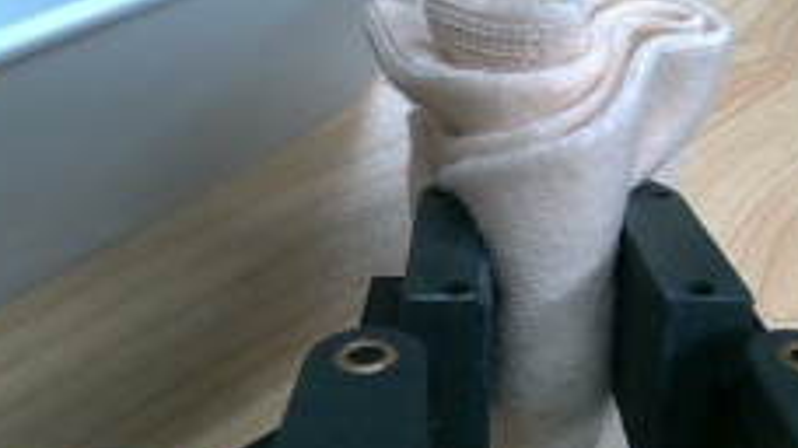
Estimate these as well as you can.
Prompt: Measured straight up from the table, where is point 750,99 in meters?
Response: approx. 0.000 m

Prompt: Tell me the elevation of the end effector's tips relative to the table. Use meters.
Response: approx. 0.054 m

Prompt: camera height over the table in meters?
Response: approx. 0.150 m

